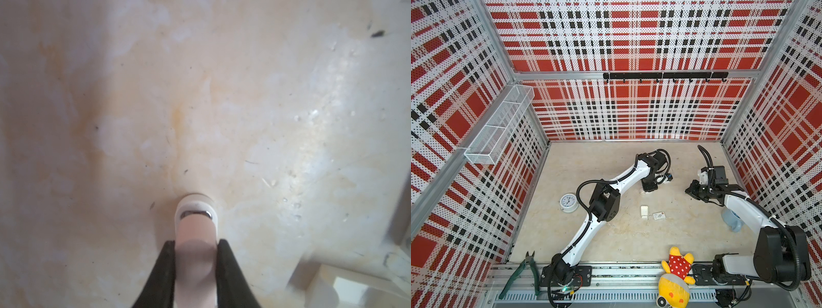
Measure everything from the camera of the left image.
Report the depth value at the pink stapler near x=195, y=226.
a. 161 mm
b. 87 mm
b
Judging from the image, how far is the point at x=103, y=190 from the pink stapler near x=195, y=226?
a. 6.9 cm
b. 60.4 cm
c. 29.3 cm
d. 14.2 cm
a
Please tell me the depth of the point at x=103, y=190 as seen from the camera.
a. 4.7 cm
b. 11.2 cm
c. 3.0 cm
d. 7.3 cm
b
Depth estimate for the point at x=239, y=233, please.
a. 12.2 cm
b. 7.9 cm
a
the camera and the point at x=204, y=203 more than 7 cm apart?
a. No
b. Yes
b
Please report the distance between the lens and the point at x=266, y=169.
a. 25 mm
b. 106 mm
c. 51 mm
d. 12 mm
b
